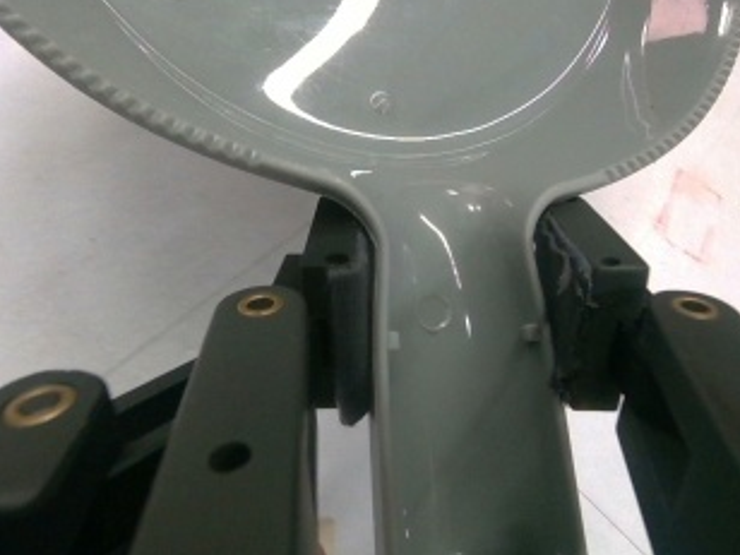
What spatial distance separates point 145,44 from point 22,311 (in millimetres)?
89

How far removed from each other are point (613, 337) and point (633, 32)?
3.58 inches

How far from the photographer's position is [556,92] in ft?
0.402

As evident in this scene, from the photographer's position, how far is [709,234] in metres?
0.218

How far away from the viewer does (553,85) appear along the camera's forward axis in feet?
0.404

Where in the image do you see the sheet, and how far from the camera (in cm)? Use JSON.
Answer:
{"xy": [690, 210], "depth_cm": 22.1}

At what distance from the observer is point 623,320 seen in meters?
0.079

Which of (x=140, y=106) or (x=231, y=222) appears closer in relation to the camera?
(x=140, y=106)

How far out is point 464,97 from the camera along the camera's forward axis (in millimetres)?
118

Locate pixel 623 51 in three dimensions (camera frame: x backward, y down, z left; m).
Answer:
(-0.125, -0.057, -0.063)

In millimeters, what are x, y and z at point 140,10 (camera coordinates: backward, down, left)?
(-103, -51, 44)

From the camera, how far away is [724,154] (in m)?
0.242

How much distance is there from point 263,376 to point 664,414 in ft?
0.179

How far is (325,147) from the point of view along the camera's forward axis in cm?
10.7

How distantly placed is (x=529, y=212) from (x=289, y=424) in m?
0.060

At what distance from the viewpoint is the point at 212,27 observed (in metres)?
0.107

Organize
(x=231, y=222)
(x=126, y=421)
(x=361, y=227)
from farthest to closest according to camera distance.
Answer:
(x=231, y=222)
(x=361, y=227)
(x=126, y=421)
